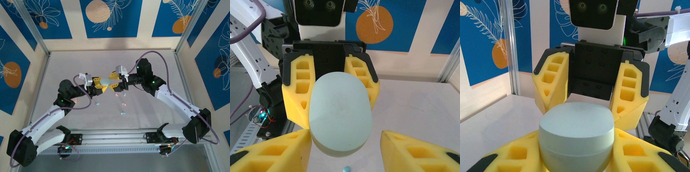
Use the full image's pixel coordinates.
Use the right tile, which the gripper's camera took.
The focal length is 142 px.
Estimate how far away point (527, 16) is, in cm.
74.5
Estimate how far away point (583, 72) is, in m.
0.168
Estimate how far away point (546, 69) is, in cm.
12.9
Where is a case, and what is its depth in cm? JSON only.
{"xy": [576, 132], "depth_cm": 6.1}
